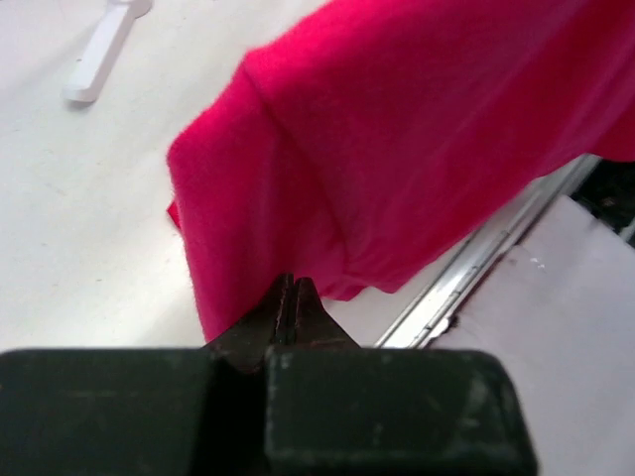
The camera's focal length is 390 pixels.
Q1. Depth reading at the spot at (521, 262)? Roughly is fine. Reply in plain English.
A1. Looks like 43 centimetres.

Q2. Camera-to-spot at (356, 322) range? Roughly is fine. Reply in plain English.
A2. I'd estimate 41 centimetres.

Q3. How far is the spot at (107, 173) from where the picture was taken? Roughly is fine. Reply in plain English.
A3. It's roughly 47 centimetres from the lens.

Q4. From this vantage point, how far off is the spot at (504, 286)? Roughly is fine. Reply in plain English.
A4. I'd say 43 centimetres.

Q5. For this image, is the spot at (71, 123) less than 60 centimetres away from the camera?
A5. yes

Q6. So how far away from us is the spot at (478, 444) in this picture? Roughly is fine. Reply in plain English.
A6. Roughly 3 centimetres.

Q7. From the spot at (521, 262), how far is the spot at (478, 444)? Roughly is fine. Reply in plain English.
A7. Looks like 46 centimetres.

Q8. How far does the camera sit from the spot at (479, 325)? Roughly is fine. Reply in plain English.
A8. It's roughly 41 centimetres from the lens.

